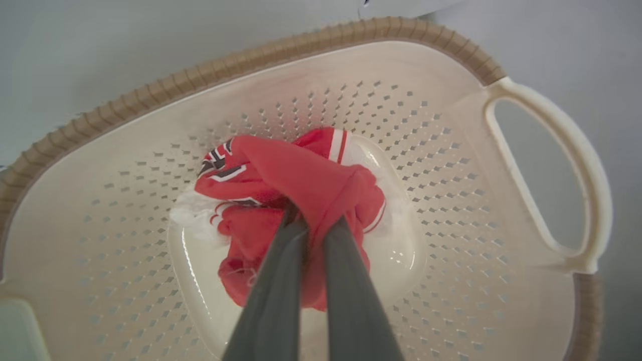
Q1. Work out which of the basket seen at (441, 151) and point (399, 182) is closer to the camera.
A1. the basket seen at (441, 151)

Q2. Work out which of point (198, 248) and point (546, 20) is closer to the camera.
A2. point (198, 248)

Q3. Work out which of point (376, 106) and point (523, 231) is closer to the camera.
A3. point (523, 231)

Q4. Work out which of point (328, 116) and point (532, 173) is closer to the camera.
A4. point (328, 116)

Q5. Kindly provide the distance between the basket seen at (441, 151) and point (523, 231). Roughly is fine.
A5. 8 cm

